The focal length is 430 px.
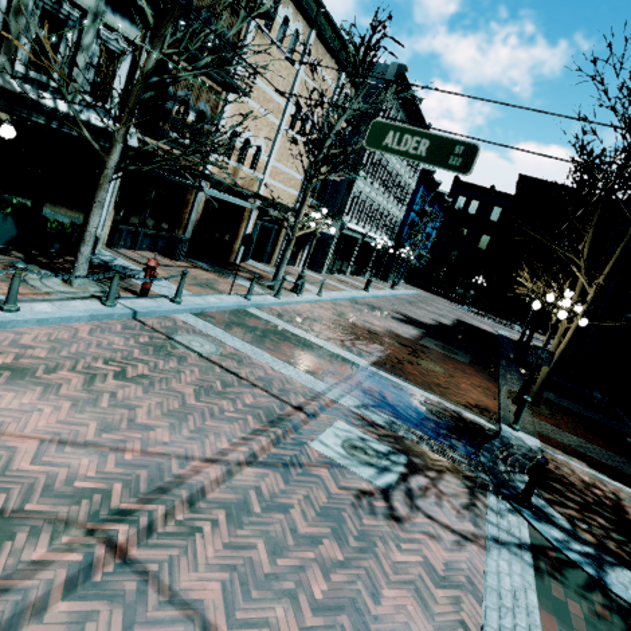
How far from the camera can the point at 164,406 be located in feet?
20.6

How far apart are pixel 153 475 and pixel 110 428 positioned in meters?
0.96

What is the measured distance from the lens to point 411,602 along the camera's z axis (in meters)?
4.47

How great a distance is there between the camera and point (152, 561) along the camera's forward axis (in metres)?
3.86

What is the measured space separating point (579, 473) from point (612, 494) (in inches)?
25.9

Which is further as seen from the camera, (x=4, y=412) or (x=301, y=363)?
(x=301, y=363)

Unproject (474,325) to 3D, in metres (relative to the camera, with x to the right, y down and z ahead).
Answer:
(11.87, 0.65, 32.11)

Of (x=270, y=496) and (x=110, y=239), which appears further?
(x=110, y=239)

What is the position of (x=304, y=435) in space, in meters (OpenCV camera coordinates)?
(-0.18, 1.87, 6.92)

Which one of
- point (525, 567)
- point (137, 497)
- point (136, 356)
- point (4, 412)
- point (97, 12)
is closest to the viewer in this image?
point (137, 497)

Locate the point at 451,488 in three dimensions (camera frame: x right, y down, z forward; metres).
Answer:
(2.16, 2.71, 7.01)

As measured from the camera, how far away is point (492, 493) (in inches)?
288

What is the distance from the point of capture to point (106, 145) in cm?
1179

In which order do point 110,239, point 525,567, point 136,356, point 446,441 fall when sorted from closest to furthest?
point 525,567
point 136,356
point 446,441
point 110,239

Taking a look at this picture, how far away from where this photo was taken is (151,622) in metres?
3.38

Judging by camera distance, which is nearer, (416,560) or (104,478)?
(104,478)

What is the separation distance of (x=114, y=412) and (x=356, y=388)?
5.45 metres

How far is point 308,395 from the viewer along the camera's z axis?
8.51m

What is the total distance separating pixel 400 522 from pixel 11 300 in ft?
22.4

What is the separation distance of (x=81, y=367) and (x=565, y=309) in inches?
460

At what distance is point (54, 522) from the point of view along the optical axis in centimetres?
387

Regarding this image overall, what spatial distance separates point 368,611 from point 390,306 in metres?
21.9

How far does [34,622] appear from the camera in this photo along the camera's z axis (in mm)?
3093
